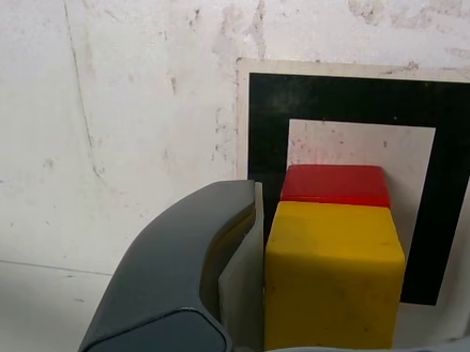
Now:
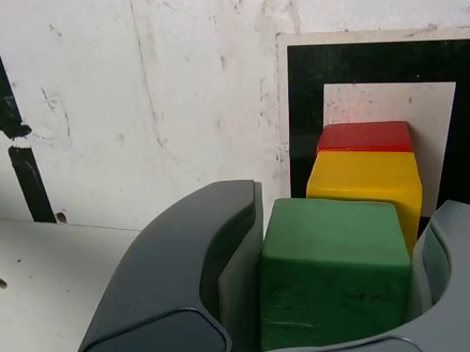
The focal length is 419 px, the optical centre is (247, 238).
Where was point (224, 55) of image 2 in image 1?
[175, 77]
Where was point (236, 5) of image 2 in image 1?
[191, 22]
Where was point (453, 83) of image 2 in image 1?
[432, 129]
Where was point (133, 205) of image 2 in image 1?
[62, 242]
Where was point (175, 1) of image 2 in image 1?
[118, 10]
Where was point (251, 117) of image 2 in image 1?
[204, 150]
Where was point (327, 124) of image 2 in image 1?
[291, 164]
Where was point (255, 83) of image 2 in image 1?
[210, 113]
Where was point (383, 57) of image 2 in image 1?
[358, 94]
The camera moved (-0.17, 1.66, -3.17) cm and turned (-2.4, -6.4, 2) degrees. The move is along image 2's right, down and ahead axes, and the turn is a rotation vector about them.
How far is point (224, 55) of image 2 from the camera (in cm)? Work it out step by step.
In image 1: (175, 77)
Lens distortion: small
Without the rotation = (175, 77) rotated by (2.4, 6.4, -2) degrees = (216, 61)
Disparity in x = 216 - 224 = -8 px, too small to triangulate
Estimated depth ≈ 21.1 cm
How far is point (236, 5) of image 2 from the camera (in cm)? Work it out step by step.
In image 1: (191, 22)
Lens distortion: small
Without the rotation = (191, 22) rotated by (2.4, 6.4, -2) degrees = (230, 3)
Disparity in x = 230 - 236 = -6 px, too small to triangulate
Estimated depth ≈ 19.9 cm
